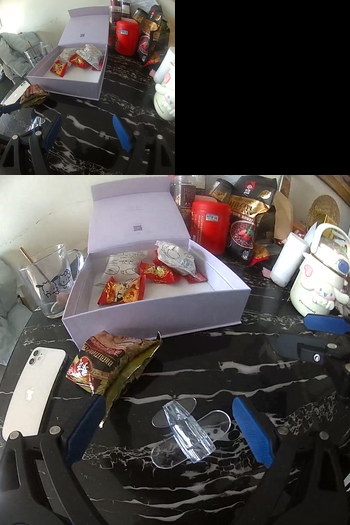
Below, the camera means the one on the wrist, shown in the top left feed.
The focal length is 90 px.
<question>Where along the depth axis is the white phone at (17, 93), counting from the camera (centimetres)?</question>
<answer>25.4</answer>
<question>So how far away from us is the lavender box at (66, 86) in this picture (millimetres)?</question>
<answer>202</answer>
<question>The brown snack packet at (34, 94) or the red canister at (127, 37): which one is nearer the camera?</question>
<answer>brown snack packet</answer>
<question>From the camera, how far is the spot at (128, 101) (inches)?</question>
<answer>7.9</answer>
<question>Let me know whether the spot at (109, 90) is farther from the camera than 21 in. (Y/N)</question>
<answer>N.</answer>
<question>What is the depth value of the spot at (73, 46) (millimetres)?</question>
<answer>349</answer>
